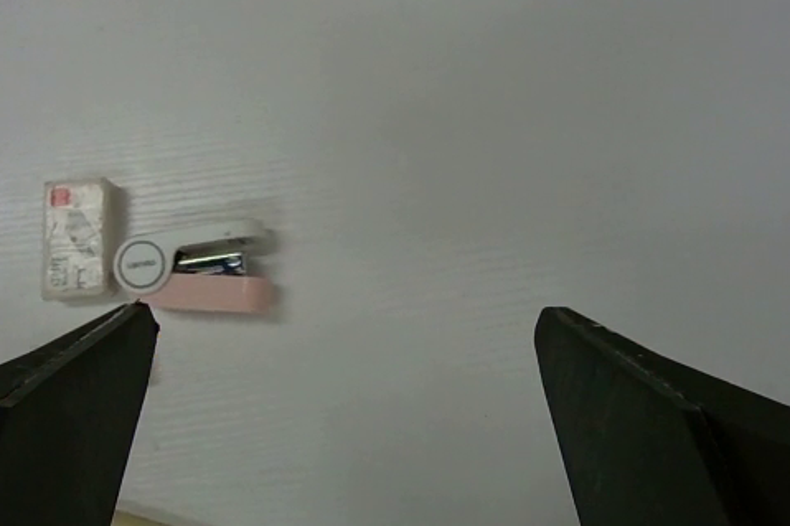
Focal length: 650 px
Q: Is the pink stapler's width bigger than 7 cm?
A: no
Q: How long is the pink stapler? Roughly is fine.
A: roughly 5 cm
